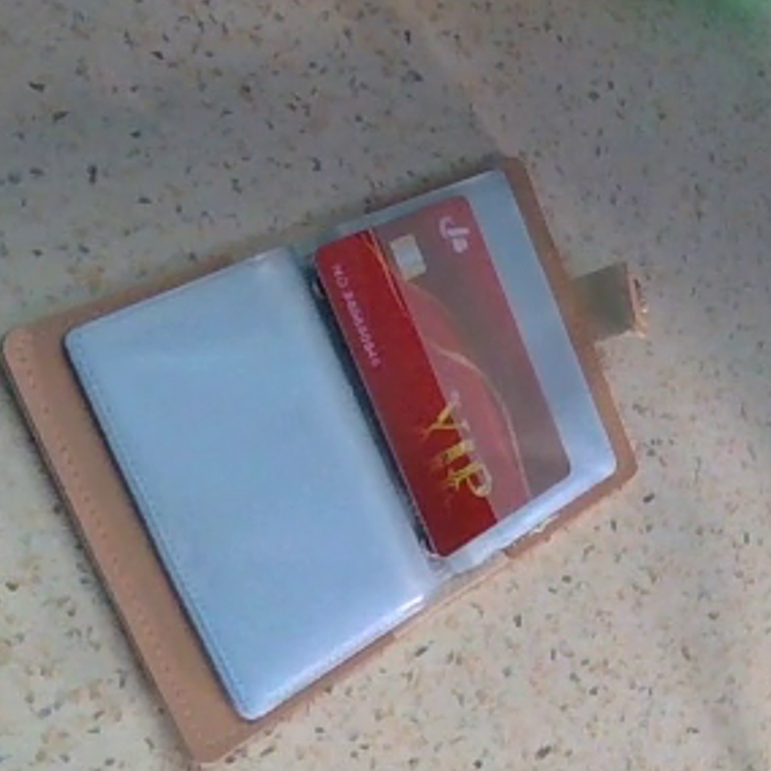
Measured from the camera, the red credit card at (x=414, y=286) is 278 millimeters away.
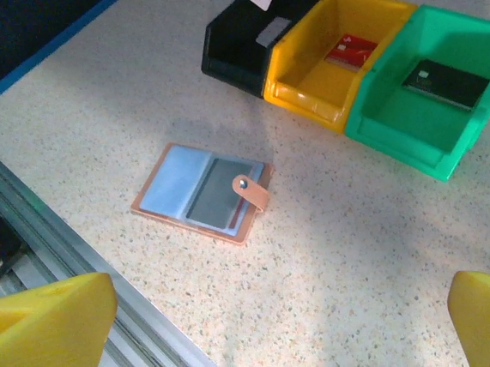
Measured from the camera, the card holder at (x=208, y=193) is 403 millimeters away.
